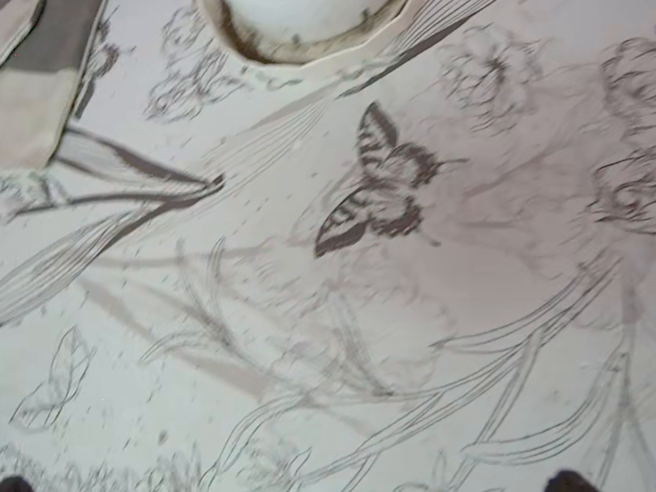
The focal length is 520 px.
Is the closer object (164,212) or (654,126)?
(654,126)

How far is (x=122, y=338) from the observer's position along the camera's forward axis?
0.316m

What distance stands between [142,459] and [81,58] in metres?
0.280

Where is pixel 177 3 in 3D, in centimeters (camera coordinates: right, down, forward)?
(-11.6, -17.3, 38.1)

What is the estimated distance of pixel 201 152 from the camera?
0.337 m

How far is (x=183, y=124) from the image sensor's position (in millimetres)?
348

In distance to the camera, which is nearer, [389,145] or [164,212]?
[389,145]

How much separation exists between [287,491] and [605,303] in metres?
0.171

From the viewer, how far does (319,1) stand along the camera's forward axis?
0.963ft

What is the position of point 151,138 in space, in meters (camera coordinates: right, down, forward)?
(-0.124, -0.071, 0.353)

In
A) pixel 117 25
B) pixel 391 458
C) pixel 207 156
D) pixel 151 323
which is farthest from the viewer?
pixel 117 25

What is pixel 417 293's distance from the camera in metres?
0.273

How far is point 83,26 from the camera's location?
15.54 inches

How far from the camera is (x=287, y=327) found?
288 millimetres

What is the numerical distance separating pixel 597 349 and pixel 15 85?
0.439 metres

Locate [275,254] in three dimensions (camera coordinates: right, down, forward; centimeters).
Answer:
(-3.2, 0.3, 30.2)

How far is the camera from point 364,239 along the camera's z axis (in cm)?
28.9

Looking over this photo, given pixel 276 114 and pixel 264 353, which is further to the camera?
pixel 276 114

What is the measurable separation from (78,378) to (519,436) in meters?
0.249

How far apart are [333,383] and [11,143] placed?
306mm

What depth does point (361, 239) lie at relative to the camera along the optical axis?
290mm

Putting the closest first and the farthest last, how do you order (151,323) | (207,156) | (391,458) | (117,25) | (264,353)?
(391,458) → (264,353) → (151,323) → (207,156) → (117,25)

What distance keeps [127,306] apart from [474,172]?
218 mm
